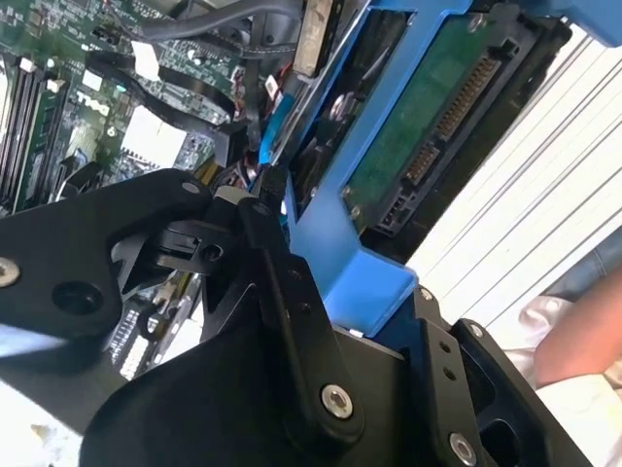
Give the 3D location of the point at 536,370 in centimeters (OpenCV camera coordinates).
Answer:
(37.1, 22.5, 62.3)

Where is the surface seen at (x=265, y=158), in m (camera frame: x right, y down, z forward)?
(-0.028, -0.047, 0.241)

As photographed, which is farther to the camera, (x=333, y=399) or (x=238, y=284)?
(x=238, y=284)

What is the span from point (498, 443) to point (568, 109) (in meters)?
0.349

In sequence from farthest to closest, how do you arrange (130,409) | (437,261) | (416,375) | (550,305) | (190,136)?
(550,305), (437,261), (190,136), (416,375), (130,409)

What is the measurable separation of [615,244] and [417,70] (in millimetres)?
678

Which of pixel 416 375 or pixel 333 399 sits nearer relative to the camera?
pixel 333 399

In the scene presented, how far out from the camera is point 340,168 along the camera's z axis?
133 millimetres

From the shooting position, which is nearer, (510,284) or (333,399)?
(333,399)

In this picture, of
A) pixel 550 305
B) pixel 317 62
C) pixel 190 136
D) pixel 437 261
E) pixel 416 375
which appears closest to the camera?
pixel 416 375

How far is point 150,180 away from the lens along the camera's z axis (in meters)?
0.098

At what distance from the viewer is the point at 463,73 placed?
0.308 ft

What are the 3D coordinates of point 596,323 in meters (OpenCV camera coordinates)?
(0.433, 0.137, 0.576)

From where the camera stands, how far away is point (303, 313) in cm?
8.1

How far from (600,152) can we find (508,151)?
0.086 meters

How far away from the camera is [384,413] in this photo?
0.249 ft

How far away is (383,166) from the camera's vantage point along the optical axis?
113mm

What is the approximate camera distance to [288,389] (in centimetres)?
6.5

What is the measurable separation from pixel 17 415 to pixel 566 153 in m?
0.431

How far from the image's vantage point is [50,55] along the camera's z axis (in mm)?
295

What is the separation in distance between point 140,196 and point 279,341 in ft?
0.162

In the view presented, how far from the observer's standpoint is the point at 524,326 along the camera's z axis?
2.083 ft
